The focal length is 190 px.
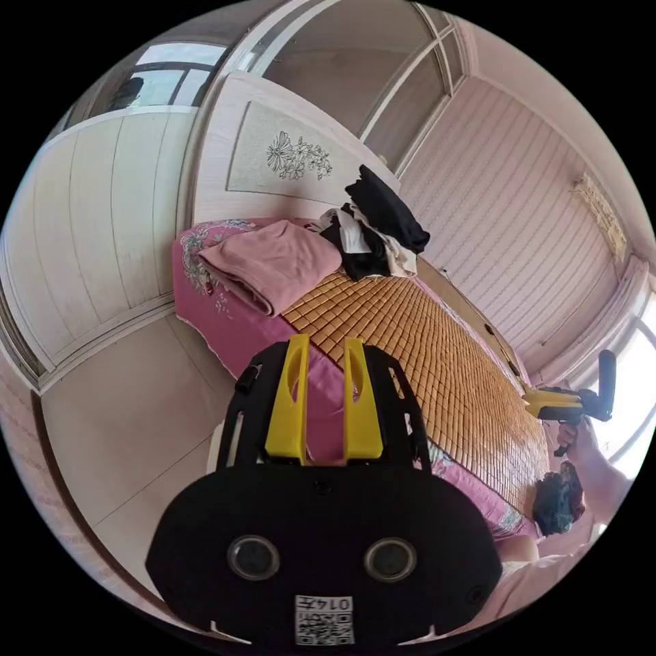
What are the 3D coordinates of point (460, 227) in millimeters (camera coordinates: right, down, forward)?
(1281, -1055, 1488)

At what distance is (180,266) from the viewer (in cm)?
41.5

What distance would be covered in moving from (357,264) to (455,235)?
170.0 centimetres

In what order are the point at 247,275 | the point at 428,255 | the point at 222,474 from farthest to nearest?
the point at 428,255 > the point at 247,275 > the point at 222,474

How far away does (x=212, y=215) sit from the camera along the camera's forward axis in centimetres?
49.3

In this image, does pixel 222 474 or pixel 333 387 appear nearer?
pixel 222 474

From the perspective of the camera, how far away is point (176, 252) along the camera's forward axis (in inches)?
15.74

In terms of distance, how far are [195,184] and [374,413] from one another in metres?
0.685

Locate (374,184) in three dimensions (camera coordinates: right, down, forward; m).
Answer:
(0.126, -0.438, 0.458)

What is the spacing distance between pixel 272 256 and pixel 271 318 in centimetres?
16.2

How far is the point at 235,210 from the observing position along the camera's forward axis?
0.559m

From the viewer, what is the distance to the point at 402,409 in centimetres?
7.4

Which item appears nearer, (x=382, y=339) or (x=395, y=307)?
(x=382, y=339)

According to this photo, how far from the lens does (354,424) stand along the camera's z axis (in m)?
0.069

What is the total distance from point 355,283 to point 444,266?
1.663 metres

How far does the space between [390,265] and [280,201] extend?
558 millimetres

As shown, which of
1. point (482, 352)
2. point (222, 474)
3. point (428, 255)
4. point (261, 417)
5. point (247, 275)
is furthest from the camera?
point (428, 255)

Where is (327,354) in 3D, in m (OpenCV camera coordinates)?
(-0.007, 0.042, 0.369)

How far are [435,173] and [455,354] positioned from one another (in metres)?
1.873

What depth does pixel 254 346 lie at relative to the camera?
41.6 centimetres

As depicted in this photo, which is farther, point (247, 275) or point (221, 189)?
point (221, 189)

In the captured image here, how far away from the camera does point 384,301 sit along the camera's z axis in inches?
25.25

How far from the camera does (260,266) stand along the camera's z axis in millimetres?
362
